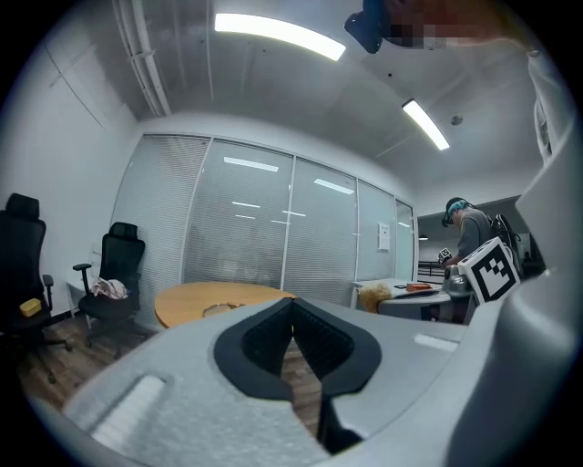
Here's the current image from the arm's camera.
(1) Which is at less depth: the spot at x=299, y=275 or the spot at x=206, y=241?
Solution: the spot at x=206, y=241
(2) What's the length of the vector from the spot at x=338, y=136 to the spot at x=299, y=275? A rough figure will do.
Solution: about 2.4 m
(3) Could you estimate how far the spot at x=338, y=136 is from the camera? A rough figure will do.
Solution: about 2.1 m
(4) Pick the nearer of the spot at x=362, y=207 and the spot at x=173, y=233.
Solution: the spot at x=173, y=233
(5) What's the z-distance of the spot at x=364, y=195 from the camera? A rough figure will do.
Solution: about 2.1 m
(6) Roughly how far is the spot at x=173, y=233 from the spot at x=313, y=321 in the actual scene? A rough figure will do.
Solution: about 1.7 m
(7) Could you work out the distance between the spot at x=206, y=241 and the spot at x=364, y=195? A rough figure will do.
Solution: about 2.4 m
